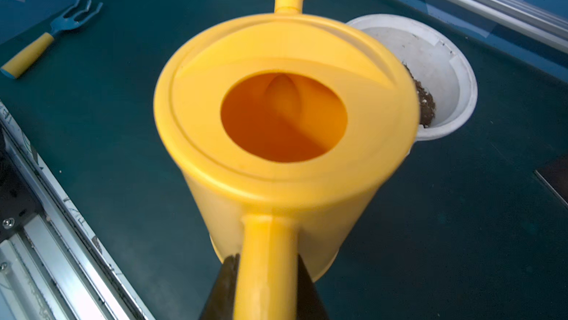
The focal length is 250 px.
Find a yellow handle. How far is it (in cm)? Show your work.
Location: (47, 39)
Edge pixels: (9, 73), (52, 36)
Size in the image = √((52 − 9)² + (73 − 36)²) = 57 px
Real size ≈ 10.1 cm
Depth = focal length × real size / size in the image = 250 × 10.1 / 57 = 44.3 cm
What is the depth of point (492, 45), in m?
0.500
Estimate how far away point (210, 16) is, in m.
0.557
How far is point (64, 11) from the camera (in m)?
0.539
